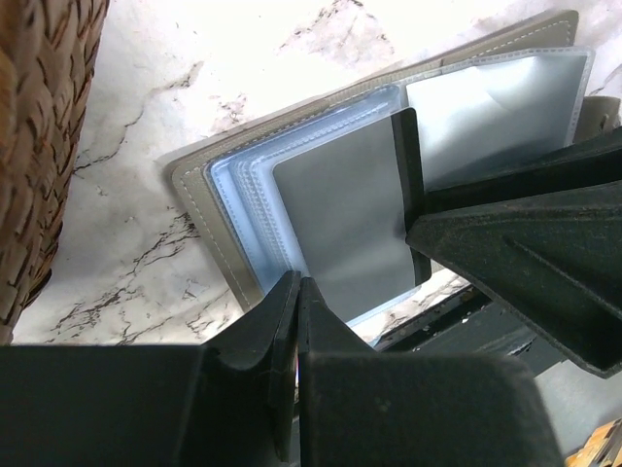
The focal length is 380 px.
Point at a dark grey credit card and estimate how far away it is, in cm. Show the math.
Pixel: (340, 224)
Opposite edges: (301, 246), (422, 196)
Span in the image = sqrt((422 - 301)**2 + (246 - 196)**2) = 131 px
True span ~ 5.3 cm
Distance = focal length * true span / span in the image = 380 * 5.3 / 131 = 15.4 cm
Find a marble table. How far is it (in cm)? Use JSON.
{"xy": [195, 88], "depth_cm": 11.6}
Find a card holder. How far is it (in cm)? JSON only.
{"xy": [195, 199], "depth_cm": 13.1}
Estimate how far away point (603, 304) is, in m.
0.12
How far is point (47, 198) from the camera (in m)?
0.08
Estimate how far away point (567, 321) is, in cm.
13.2
